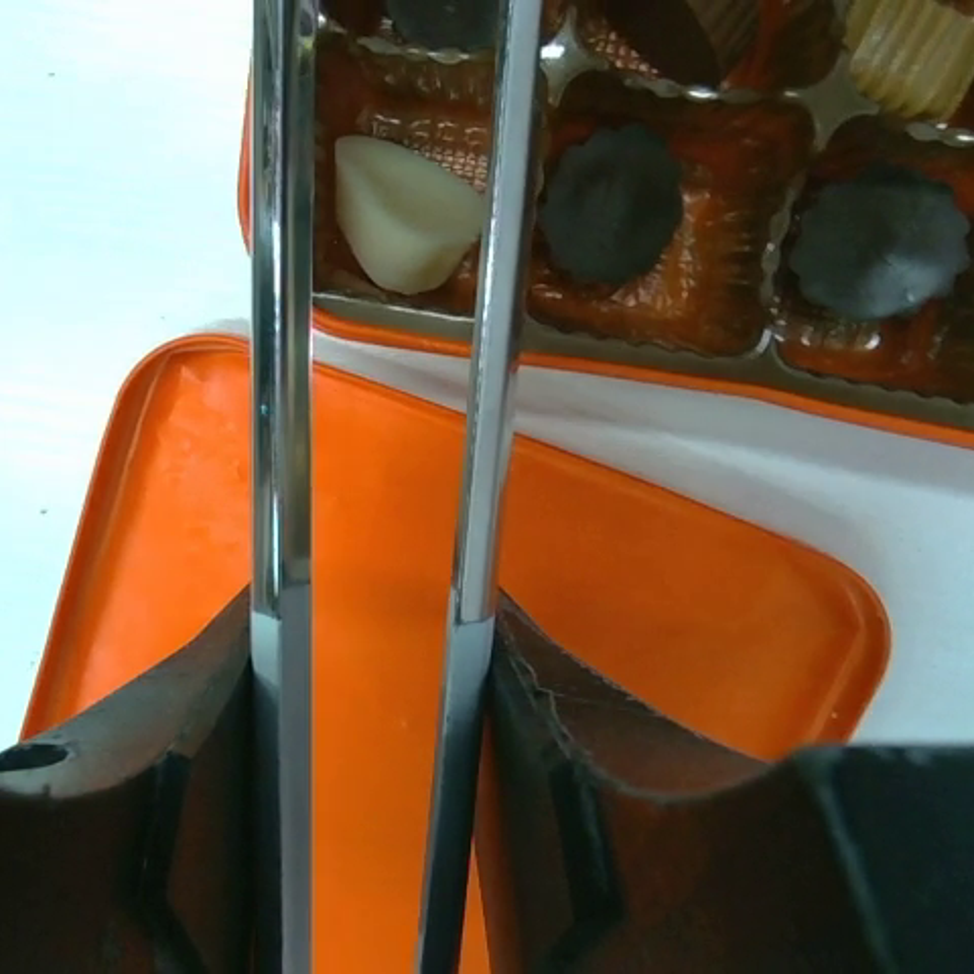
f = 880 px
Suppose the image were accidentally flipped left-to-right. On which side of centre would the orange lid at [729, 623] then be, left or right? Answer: left
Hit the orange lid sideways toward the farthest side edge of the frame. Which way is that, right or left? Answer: left
